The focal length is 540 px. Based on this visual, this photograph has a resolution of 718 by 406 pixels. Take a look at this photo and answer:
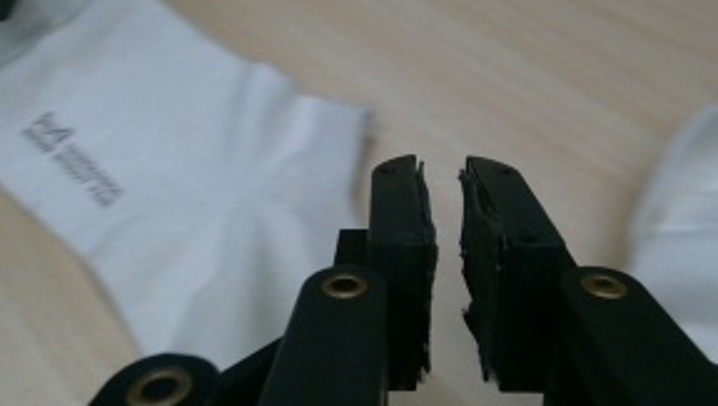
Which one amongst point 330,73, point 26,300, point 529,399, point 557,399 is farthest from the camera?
point 330,73

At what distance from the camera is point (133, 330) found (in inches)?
5.77

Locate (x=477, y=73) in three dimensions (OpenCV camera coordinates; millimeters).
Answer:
(40, -44, 178)

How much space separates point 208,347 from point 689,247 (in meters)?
0.13

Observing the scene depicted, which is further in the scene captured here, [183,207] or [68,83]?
[68,83]

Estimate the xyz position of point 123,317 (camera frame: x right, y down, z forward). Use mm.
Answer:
(-61, 30, 148)

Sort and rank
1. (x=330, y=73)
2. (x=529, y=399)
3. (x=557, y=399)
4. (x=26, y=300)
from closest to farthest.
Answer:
(x=557, y=399)
(x=529, y=399)
(x=26, y=300)
(x=330, y=73)

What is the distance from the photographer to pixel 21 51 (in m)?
0.20

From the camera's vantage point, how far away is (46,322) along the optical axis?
0.491 feet

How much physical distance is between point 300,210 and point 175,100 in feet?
0.20

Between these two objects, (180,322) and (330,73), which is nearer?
(180,322)

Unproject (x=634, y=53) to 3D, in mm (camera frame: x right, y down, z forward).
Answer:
(95, -51, 177)

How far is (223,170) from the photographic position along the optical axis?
0.539 feet

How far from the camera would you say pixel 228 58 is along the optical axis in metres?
0.18

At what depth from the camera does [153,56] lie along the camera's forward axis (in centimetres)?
18.8

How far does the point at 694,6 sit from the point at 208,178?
180 millimetres

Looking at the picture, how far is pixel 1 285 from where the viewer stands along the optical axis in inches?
6.13

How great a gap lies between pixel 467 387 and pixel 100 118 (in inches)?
5.50

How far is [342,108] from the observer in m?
0.17

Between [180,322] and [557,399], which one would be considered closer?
[557,399]

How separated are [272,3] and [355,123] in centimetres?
6.7

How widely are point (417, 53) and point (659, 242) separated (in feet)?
0.32

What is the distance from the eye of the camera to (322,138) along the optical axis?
6.46 inches
